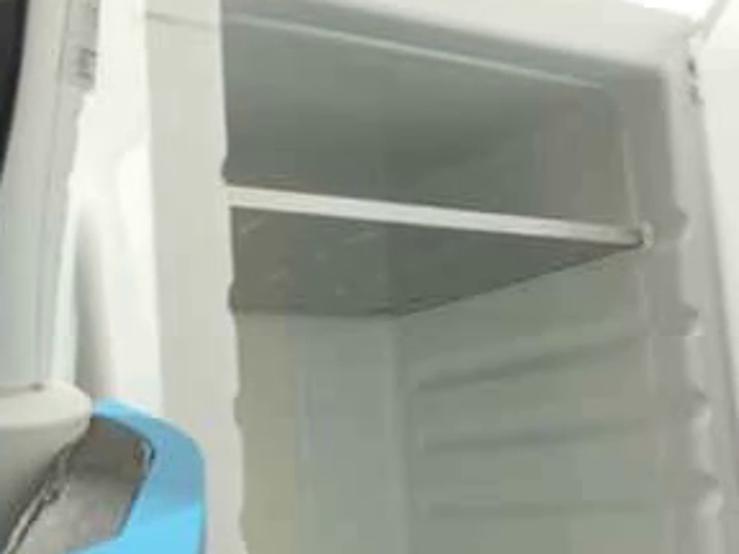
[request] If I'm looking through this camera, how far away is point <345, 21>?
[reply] About 51.4 centimeters.
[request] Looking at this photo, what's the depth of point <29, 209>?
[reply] About 11.5 centimeters.
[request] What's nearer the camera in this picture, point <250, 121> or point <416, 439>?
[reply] Point <250, 121>.
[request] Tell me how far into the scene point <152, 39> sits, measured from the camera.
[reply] About 44.4 centimeters.
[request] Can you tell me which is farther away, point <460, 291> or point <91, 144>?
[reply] Point <460, 291>.
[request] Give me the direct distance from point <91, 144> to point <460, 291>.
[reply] About 29.0 centimeters.
